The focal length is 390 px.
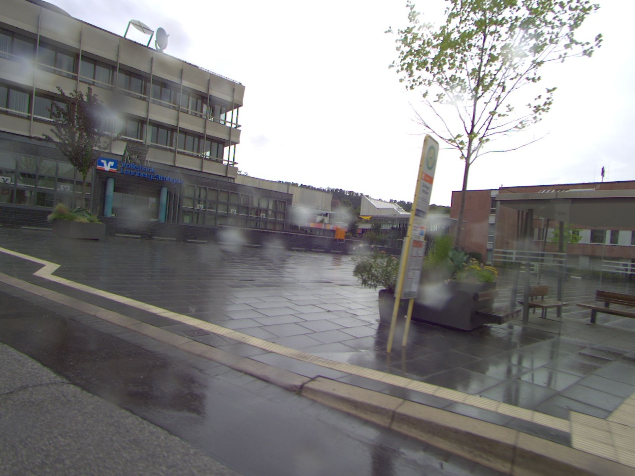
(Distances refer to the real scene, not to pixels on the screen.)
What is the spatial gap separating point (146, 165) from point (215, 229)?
8.67 metres

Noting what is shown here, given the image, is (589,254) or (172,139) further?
(589,254)

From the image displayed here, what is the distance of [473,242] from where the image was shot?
5190 cm

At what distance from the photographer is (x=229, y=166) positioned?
37.6 meters

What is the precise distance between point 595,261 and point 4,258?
56.3 meters

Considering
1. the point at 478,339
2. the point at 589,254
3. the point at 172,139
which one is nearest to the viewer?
the point at 478,339

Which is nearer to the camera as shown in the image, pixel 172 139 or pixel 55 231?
pixel 55 231

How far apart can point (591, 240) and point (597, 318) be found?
46328 millimetres

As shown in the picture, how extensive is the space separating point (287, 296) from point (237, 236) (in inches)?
749

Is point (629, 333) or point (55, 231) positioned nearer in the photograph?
point (629, 333)

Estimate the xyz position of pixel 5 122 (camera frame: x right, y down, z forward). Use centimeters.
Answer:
(-2081, -741, 2678)

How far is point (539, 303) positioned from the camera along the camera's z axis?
8.93 m

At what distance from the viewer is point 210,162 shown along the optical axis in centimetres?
3647

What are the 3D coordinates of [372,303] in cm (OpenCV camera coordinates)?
(133, 153, 944)

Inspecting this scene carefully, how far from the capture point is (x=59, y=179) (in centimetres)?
2554

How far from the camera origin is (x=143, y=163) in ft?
102

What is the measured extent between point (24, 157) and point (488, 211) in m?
48.0

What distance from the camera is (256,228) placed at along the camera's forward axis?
116 ft

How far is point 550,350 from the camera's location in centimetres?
632

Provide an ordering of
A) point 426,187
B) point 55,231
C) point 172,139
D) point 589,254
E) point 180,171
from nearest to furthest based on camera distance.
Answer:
point 426,187 < point 55,231 < point 180,171 < point 172,139 < point 589,254

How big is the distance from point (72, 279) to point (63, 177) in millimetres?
20916

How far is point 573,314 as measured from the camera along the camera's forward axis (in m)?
10.4

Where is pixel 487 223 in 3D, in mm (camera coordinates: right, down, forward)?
(22195, -1809, 50716)
